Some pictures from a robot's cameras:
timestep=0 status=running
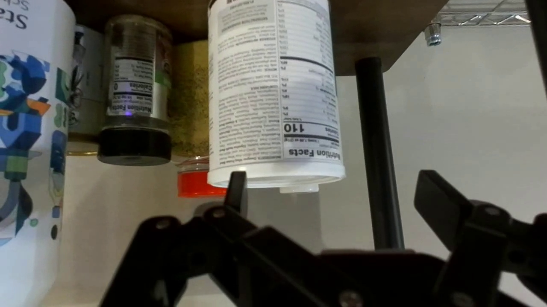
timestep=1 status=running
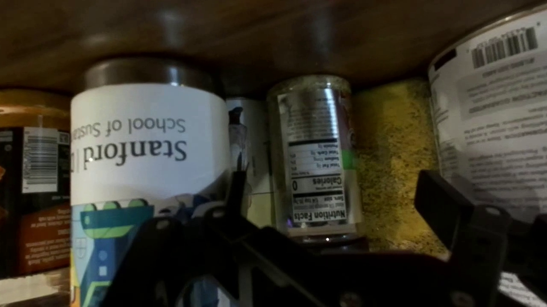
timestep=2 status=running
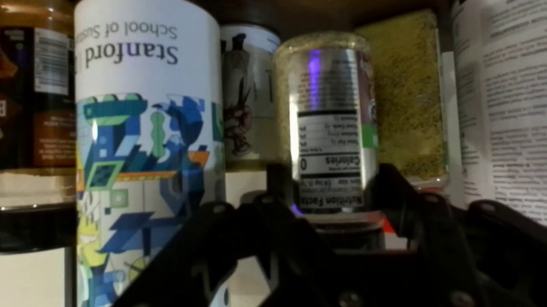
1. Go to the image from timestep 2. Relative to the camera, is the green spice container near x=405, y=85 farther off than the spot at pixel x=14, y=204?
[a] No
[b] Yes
b
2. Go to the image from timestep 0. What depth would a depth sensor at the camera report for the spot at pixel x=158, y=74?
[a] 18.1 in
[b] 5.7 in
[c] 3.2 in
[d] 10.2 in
d
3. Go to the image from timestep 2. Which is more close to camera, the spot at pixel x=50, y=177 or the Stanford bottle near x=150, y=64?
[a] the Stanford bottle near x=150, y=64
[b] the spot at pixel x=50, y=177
a
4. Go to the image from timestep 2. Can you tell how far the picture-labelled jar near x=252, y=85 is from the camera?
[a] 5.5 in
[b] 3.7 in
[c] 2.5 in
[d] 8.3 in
d
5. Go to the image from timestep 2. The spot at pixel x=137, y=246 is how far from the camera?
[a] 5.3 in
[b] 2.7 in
a
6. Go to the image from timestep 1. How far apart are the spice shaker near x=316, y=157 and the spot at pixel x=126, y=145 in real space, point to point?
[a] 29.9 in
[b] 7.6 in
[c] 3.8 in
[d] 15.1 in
c
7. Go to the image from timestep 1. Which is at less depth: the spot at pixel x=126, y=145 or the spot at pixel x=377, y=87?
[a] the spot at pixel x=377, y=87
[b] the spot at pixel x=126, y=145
b
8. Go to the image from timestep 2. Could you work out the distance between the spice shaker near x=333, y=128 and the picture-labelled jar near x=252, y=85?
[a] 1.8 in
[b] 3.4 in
b
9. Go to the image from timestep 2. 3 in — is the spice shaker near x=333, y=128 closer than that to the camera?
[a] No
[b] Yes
a
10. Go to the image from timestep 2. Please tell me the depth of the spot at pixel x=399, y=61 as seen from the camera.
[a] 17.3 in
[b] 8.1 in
b
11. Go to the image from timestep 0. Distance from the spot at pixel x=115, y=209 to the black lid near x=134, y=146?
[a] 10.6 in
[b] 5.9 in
a
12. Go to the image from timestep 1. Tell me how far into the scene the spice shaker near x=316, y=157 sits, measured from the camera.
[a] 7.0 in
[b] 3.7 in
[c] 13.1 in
a
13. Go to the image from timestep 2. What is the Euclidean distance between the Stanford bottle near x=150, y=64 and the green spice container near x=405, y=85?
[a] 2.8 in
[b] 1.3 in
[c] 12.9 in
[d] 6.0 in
d
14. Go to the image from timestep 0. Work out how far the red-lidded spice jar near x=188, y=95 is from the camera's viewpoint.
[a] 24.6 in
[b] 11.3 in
b
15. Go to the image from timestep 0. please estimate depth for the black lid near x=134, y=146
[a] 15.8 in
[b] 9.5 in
b
